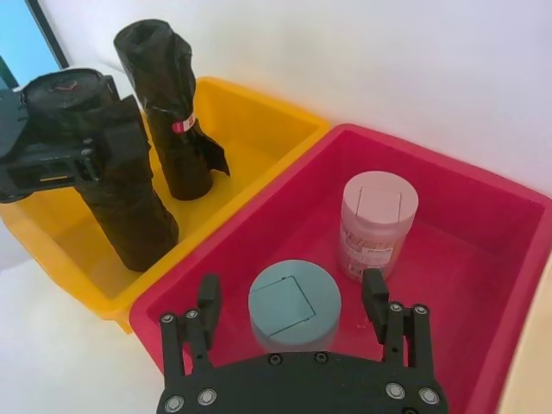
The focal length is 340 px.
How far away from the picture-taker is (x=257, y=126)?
0.365 metres

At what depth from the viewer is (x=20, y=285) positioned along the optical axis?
0.286 meters

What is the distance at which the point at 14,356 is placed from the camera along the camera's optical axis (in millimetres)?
251

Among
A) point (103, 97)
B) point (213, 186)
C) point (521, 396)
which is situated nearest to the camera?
point (103, 97)

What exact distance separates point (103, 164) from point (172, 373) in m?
0.121

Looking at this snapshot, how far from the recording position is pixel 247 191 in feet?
0.834

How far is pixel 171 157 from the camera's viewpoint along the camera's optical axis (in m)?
0.305

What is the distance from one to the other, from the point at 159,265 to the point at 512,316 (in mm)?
202

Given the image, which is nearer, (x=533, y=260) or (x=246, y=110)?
(x=533, y=260)

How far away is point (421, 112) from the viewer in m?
0.271

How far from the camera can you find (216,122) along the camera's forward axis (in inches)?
15.92

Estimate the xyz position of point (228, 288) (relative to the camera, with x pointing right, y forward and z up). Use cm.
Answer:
(-3.7, 25.8, -6.2)

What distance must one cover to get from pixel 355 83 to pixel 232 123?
15.3 cm

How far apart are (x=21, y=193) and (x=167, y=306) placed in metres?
0.099

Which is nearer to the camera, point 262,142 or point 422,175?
point 422,175

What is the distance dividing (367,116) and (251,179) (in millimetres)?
134

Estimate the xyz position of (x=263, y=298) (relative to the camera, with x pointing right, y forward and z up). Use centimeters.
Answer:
(-0.7, 17.8, -4.8)

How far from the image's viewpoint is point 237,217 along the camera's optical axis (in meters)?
0.237

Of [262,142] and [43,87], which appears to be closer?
[43,87]

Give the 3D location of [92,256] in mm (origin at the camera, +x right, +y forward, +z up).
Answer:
(-167, 305, -45)

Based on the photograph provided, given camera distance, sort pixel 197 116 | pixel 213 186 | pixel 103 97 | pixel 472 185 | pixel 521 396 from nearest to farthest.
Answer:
pixel 103 97 < pixel 521 396 < pixel 472 185 < pixel 213 186 < pixel 197 116

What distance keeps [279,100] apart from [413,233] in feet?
0.601

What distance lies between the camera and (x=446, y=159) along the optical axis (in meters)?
0.270
